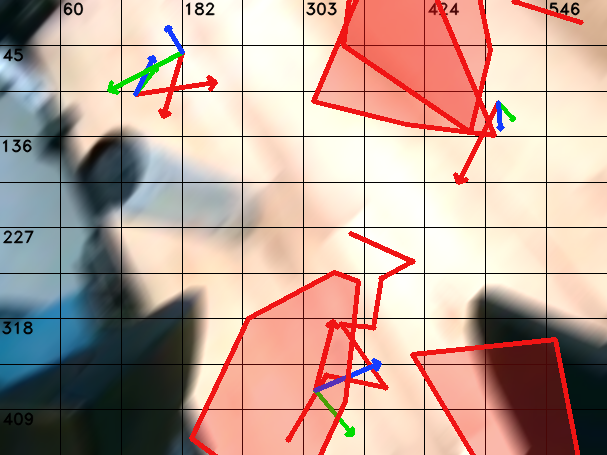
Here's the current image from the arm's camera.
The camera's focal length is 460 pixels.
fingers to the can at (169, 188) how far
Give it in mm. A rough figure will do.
239

